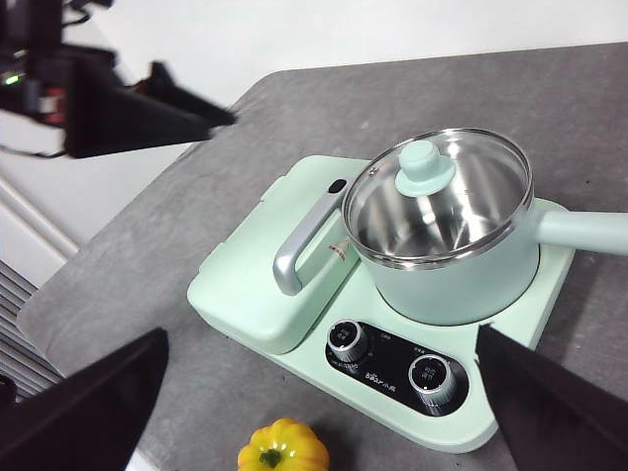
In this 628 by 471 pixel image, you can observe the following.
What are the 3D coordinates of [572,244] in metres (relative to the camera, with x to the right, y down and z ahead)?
(0.193, 0.007, 0.332)

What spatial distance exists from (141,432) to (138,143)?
237 mm

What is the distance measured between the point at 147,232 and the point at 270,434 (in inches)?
21.25

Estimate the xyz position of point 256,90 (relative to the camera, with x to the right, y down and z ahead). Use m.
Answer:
(-0.140, -0.352, 1.085)

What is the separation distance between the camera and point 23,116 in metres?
0.302

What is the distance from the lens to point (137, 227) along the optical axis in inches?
33.74

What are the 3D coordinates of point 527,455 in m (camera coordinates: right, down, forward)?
(0.047, 0.048, 0.097)

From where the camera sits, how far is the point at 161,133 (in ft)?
0.989

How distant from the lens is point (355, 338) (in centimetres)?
39.4

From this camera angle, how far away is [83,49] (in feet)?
0.974

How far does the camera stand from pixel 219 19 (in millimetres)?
1073

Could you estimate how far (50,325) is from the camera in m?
0.748

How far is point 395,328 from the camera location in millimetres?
407

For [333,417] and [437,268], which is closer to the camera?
[437,268]

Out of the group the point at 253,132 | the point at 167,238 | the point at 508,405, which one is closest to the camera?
the point at 508,405

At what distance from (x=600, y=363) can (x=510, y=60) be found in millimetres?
531

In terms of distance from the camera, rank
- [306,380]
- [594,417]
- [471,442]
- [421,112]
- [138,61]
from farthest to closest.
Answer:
[138,61]
[421,112]
[306,380]
[471,442]
[594,417]

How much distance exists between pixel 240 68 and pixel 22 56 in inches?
36.75

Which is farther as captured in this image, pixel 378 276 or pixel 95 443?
pixel 378 276

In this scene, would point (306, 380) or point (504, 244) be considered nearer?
point (504, 244)

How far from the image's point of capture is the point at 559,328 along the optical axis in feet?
1.317

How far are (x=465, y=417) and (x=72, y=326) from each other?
0.627 m
